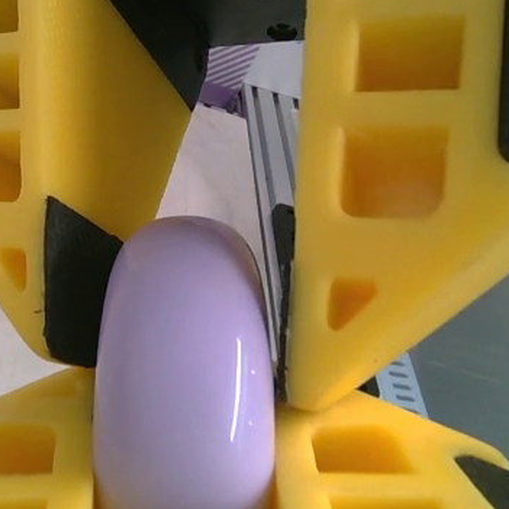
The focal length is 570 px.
Measured from the camera, the lilac case at pixel x=186, y=412 is 2.2 in away.
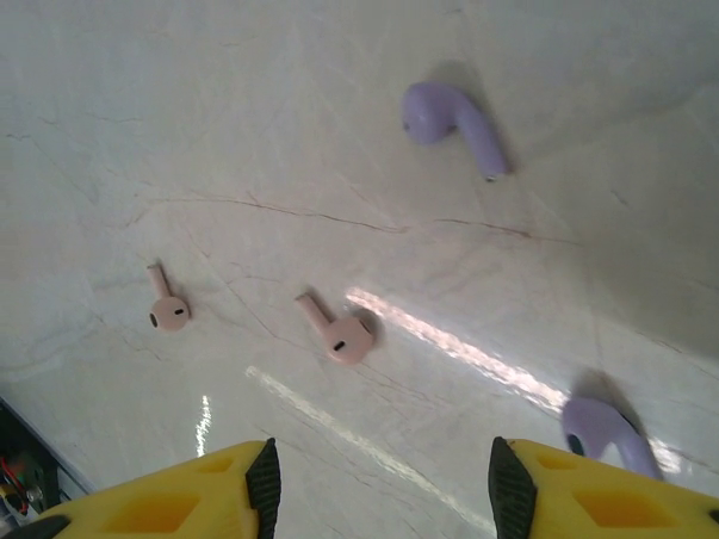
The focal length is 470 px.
Measured from the camera, the lilac earbud is 4.6 in away.
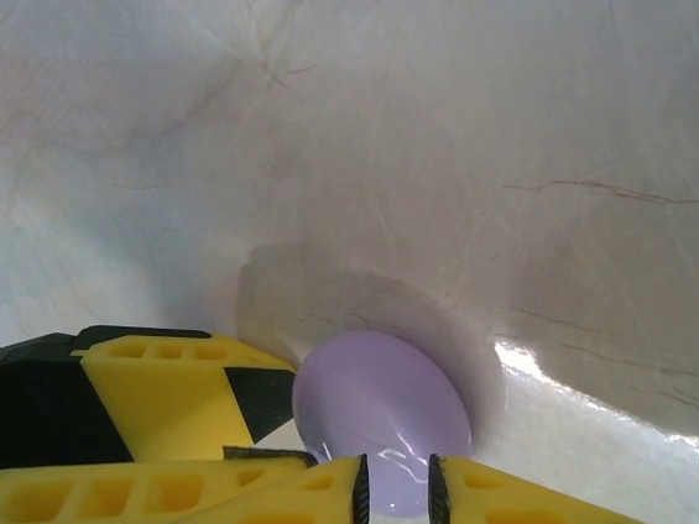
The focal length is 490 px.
Measured from the camera, the lilac case at pixel x=380, y=420 is 4.3 in away.
